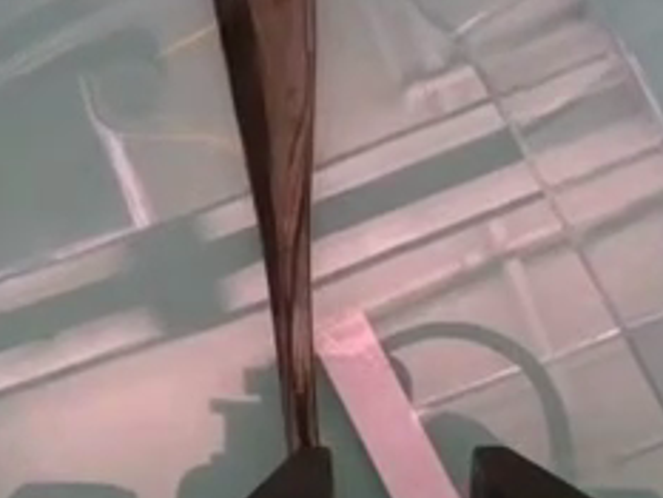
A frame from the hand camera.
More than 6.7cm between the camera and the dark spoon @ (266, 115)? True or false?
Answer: True.
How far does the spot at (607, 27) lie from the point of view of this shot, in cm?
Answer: 15.7cm.
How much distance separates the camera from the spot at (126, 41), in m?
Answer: 0.153m.
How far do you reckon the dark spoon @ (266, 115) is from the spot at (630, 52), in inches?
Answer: 2.4in.
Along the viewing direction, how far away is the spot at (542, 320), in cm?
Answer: 14.6cm.
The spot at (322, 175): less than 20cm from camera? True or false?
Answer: True.
